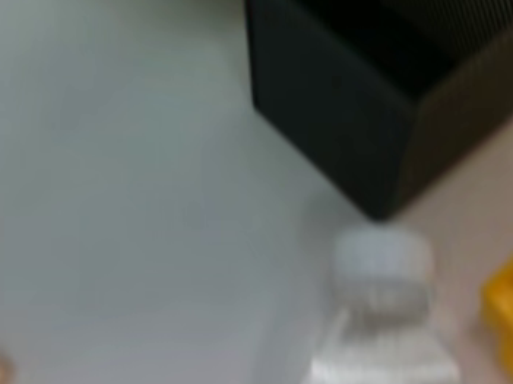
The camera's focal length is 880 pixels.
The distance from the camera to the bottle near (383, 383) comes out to 297 millimetres.
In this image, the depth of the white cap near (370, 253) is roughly 292 millimetres.
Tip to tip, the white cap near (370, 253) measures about 31 millimetres.
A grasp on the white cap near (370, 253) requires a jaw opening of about 17 millimetres.
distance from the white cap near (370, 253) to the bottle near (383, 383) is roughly 45 millimetres
